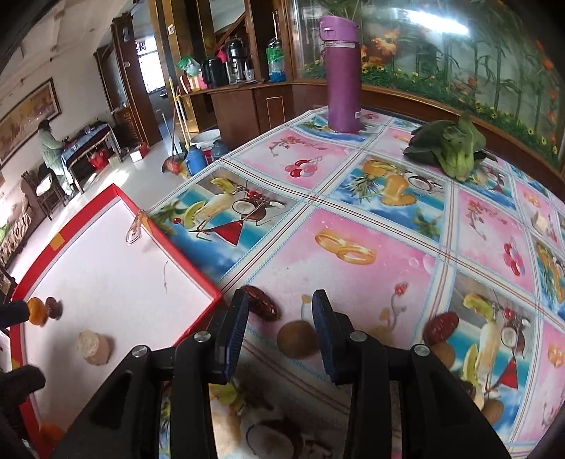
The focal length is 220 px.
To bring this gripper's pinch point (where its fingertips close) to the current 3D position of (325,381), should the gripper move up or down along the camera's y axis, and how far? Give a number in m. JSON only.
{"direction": "down", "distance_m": 0.048}

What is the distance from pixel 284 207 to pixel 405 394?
18.9cm

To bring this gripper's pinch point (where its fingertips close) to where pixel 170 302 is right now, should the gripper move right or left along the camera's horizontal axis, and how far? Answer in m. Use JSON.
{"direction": "left", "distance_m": 0.081}

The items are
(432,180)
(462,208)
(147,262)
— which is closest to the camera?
(147,262)

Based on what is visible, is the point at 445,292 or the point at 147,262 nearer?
the point at 445,292

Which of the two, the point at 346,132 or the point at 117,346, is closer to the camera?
the point at 117,346

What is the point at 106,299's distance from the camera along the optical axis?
140mm

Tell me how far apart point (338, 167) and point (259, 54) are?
4.316 feet

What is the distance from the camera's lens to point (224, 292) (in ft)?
0.51

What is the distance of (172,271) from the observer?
0.16m

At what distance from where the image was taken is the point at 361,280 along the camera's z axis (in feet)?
0.50

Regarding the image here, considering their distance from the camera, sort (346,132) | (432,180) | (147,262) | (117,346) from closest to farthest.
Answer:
(117,346) → (147,262) → (432,180) → (346,132)

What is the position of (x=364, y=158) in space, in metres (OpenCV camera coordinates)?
(0.117, -0.112, 0.272)

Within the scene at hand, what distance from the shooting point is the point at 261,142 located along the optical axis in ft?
1.01

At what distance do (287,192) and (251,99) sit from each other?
3.976 feet

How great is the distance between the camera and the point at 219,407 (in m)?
0.10

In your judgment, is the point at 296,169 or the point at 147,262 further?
the point at 296,169

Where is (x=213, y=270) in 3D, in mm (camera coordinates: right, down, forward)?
(-54, 26, 171)

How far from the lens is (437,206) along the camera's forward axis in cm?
19.6

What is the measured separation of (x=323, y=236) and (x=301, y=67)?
1328mm

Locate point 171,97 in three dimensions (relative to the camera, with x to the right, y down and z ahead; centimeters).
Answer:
(-99.6, -129.4, 150.9)

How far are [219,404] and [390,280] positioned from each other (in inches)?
5.78

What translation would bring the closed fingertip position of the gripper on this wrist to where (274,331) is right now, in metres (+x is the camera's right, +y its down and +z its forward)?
(-0.005, 0.024, 0.004)

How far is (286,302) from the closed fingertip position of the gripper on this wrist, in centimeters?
2.0

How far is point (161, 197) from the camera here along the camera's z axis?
1642mm

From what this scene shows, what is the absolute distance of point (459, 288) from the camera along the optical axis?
0.13m

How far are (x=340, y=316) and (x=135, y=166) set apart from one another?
3.16 metres
